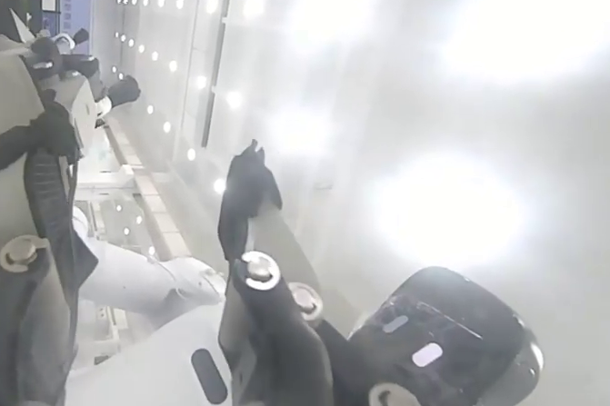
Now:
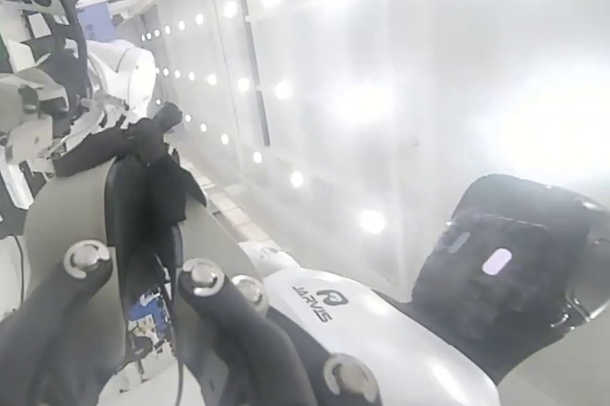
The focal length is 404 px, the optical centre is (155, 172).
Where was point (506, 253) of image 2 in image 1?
[438, 349]
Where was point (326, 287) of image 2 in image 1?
hidden
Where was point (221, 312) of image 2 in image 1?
on the gripper
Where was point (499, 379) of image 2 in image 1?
out of view
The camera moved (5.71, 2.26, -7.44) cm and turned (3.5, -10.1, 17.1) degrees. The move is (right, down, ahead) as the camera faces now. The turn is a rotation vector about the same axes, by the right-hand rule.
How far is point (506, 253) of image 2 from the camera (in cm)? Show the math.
Same point in image 1: (438, 349)
Lens distortion: small
Corrected for the turn = (438, 349) rotated by (-3.5, 10.1, -17.1) degrees = (625, 290)
Shift in x = 625 - 506 = 119 px
Pixels from centre = 625 - 155 = 470 px
Depth = (focal length * move right - pixels from centre * move ahead) / shift = (404 * 5.71 - 470 * (-7.44)) / 119 = (2306.84 - (-3496.8)) / 119 = 5803.64 / 119 = 48.8 cm
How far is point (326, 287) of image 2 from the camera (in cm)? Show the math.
Same point in image 1: hidden, so can't triangulate
Depth by eye ≈ 50.9 cm
